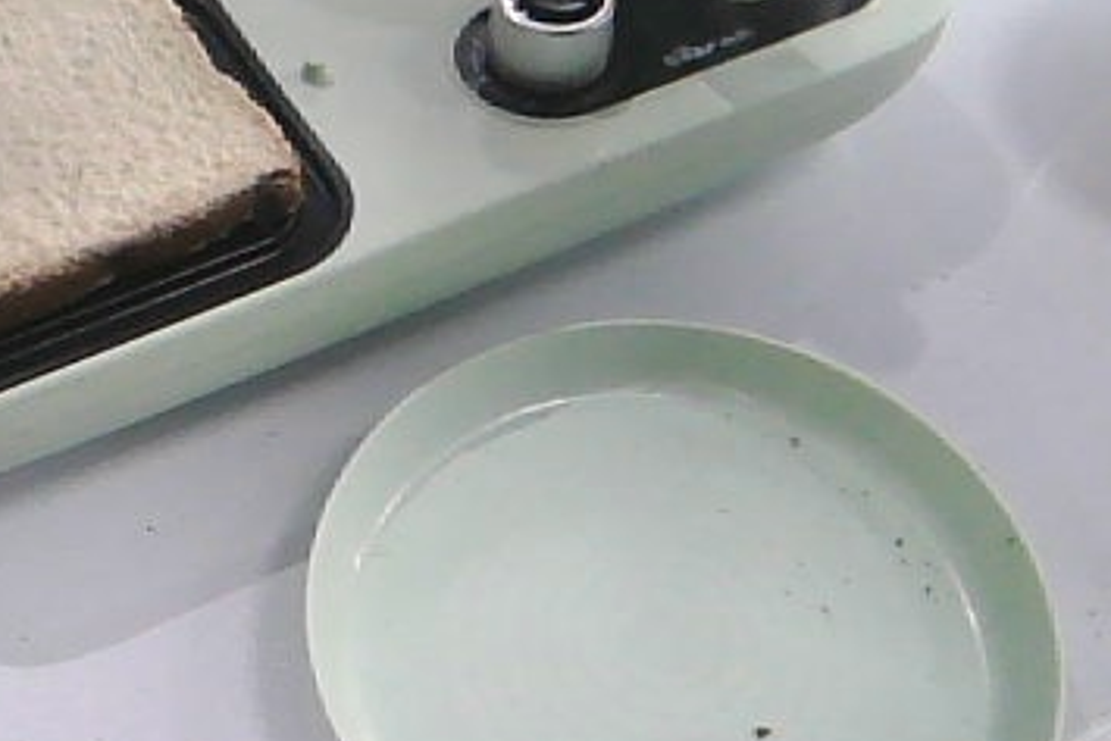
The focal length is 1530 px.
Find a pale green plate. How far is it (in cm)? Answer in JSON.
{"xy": [643, 573], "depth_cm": 40.3}
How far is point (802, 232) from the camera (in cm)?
47.6
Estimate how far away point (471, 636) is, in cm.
39.3
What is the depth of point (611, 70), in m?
0.42
